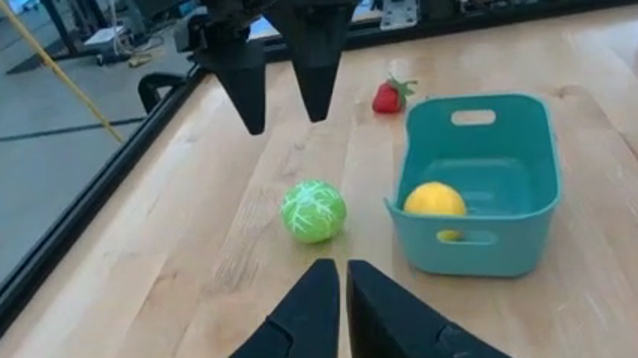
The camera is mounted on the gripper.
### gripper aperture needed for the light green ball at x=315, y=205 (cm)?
4.8

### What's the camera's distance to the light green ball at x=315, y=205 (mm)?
364

